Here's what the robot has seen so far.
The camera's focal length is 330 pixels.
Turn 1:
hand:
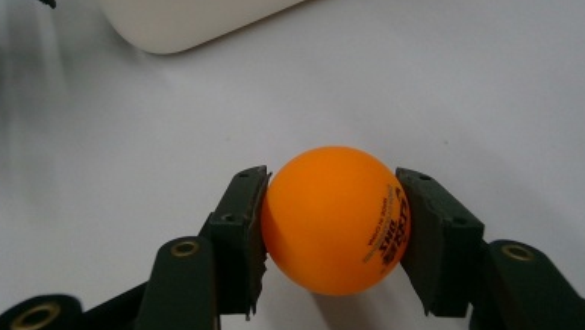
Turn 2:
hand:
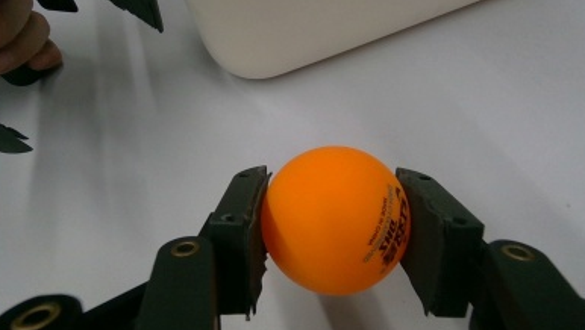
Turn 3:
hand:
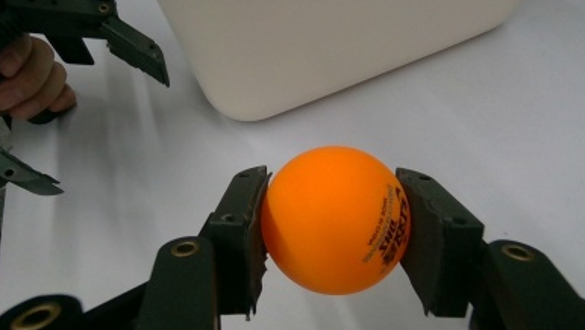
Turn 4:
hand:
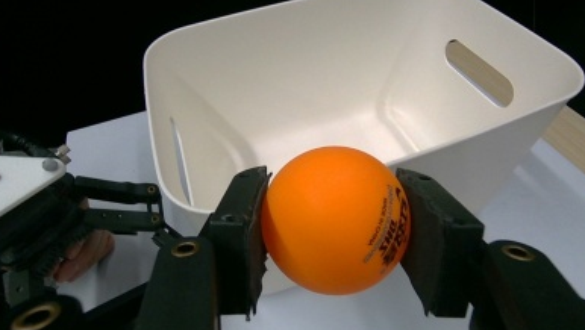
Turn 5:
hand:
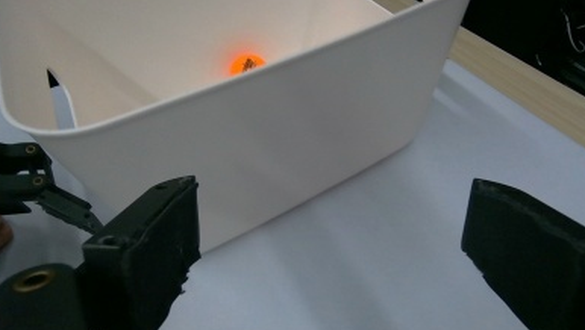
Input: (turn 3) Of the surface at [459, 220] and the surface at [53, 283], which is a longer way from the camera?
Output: Given the surface at [459, 220] and the surface at [53, 283], the farther one from the lens is the surface at [53, 283].
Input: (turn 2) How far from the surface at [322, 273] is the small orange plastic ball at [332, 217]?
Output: Between the small orange plastic ball at [332, 217] and the surface at [322, 273], the distance is 1.2 centimetres.
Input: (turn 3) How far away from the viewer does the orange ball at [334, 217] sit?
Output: Relative to the camera, the orange ball at [334, 217] sits at a depth of 6.5 centimetres.
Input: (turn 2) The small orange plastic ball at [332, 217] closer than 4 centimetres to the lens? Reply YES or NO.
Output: NO
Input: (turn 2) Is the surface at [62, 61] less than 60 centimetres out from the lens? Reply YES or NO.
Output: YES
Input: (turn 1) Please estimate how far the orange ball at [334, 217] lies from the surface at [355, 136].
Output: Taking depth into account, the orange ball at [334, 217] and the surface at [355, 136] are 10.1 centimetres apart.
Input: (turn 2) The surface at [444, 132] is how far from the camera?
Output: The photo places the surface at [444, 132] at a depth of 16.5 centimetres.
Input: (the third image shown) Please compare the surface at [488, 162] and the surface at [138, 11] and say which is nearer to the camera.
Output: Between the surface at [488, 162] and the surface at [138, 11], the one that comes first in depth is the surface at [488, 162].
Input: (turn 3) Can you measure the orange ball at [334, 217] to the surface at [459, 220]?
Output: The Euclidean distance from the orange ball at [334, 217] to the surface at [459, 220] measures 2.5 centimetres.
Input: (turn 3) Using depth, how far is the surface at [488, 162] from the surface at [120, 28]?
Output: The surface at [488, 162] and the surface at [120, 28] sit about 22.2 centimetres from each other.
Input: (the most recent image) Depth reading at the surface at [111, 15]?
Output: The estimated depth of the surface at [111, 15] from the camera is 25.7 centimetres.
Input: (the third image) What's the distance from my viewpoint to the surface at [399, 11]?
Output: Measured from the camera, the surface at [399, 11] is 19.1 centimetres away.
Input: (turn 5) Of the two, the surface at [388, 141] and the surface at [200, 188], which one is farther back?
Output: From the camera's viewpoint, the farther of the surface at [388, 141] and the surface at [200, 188] is the surface at [388, 141].
